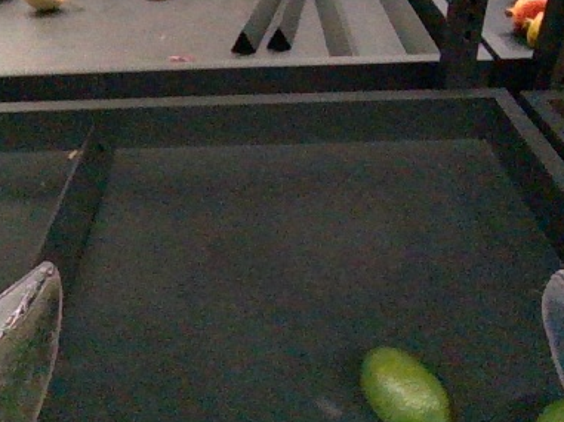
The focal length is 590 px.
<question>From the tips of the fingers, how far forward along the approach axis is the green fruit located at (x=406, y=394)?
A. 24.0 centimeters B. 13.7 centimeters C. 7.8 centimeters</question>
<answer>A</answer>
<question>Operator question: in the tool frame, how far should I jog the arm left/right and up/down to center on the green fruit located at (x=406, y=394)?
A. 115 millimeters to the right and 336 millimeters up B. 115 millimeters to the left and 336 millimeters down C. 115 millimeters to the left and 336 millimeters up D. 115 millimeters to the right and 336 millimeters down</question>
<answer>D</answer>
